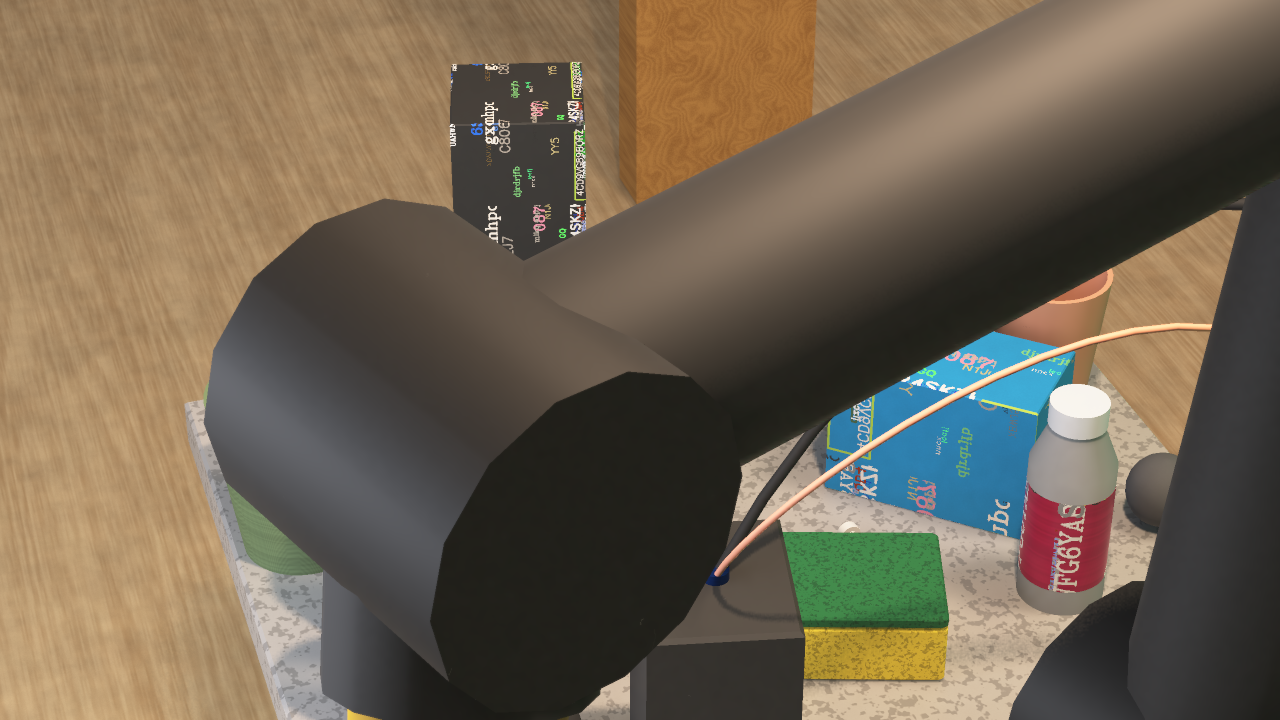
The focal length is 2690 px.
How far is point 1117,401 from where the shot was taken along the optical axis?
5.046ft

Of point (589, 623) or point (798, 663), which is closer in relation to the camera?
point (589, 623)

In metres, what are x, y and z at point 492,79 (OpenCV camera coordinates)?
(-0.079, -0.149, 1.432)

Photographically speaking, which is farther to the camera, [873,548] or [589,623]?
[873,548]

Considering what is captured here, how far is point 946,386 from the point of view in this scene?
1.40 m

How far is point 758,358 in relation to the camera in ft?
2.46

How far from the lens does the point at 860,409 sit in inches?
56.30

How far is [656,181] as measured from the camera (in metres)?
2.99

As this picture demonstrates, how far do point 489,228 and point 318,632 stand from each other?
9.14 inches

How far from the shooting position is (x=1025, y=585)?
4.531ft

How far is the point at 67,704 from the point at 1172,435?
1087mm

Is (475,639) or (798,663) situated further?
(798,663)

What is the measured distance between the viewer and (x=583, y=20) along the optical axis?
338.2 centimetres

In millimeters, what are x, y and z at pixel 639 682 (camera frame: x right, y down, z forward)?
(0, 143, 1194)

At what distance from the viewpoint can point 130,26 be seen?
3367 mm

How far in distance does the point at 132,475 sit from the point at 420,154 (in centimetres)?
66.9

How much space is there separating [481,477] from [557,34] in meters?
2.70
